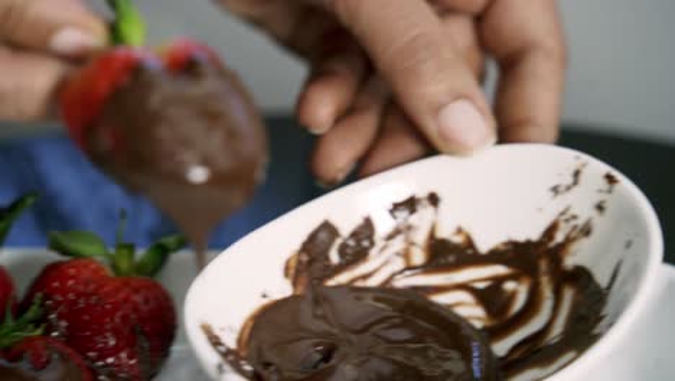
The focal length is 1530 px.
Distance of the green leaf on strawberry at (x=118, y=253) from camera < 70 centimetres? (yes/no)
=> yes
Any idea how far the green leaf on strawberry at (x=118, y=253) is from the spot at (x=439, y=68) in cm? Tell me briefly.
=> About 9.2 centimetres, straight-line.
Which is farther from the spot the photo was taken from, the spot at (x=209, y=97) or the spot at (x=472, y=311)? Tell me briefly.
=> Looks like the spot at (x=472, y=311).
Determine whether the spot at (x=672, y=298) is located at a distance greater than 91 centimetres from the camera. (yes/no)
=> no
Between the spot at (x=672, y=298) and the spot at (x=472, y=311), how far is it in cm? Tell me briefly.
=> Around 5.0 centimetres, point to point.
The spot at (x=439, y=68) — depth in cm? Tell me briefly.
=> Somewhere near 38.6 centimetres.
